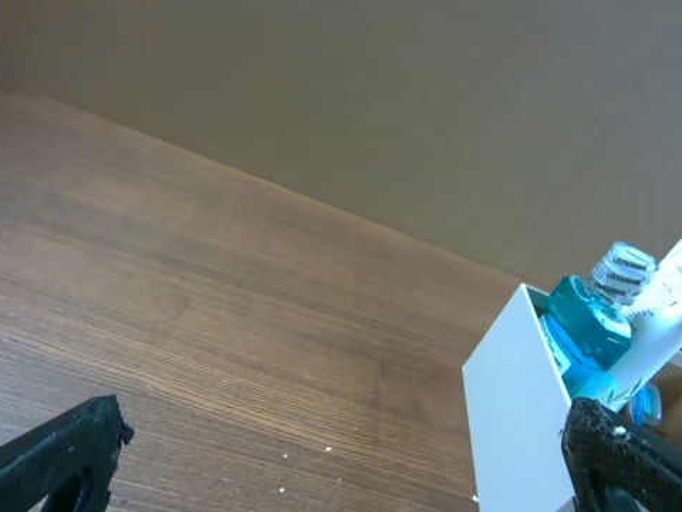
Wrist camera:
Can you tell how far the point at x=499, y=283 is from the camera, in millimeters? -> About 613 millimeters
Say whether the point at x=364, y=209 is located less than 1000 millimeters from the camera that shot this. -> Yes
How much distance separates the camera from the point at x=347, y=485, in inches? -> About 11.1 inches
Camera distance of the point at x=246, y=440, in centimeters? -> About 28.2 centimeters
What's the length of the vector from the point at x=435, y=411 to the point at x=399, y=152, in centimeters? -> About 33.4 centimeters
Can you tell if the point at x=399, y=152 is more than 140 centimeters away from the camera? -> No
